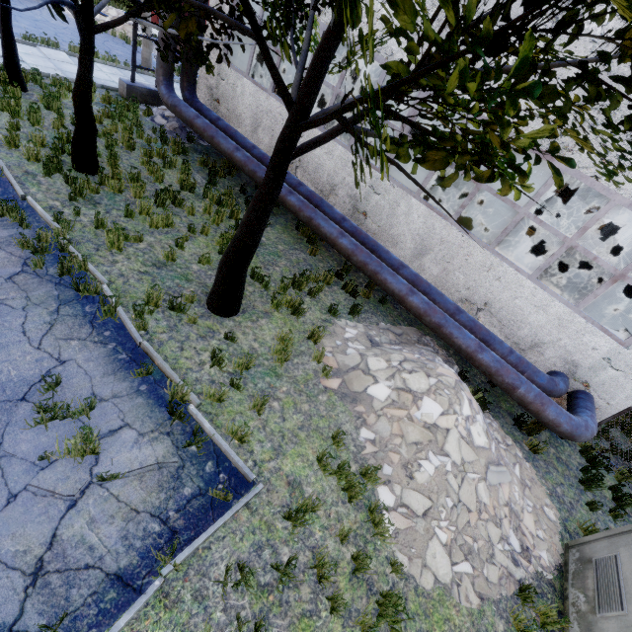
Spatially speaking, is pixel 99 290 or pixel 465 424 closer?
pixel 99 290

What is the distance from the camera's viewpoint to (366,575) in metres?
4.46

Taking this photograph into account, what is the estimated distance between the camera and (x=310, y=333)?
7.09 meters

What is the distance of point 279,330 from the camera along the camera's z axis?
716cm

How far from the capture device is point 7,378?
4320mm

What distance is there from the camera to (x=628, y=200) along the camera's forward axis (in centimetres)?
696

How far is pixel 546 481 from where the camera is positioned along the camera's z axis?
24.0 feet

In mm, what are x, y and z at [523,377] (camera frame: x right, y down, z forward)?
(4998, 1484, 7598)

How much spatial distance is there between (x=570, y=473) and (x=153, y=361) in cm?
995

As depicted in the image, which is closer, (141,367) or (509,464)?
(141,367)

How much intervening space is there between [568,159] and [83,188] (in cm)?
905

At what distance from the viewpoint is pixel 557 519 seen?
21.7 ft

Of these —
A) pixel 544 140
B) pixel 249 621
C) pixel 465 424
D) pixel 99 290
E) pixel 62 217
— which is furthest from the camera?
pixel 544 140

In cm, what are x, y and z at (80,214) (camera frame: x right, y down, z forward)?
(-520, -223, 697)

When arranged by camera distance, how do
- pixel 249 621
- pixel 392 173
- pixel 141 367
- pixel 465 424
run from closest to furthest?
pixel 249 621 < pixel 141 367 < pixel 465 424 < pixel 392 173

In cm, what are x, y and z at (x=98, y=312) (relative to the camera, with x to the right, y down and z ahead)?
(-366, -6, 531)

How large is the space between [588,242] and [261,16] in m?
29.9

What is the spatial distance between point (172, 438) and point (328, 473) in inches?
99.9

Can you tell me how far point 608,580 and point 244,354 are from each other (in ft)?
23.5

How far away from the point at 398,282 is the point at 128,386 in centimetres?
657

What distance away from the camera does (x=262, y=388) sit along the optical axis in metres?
5.89

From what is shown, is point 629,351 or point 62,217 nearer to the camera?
point 62,217

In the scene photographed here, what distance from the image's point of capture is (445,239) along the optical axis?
9406 millimetres
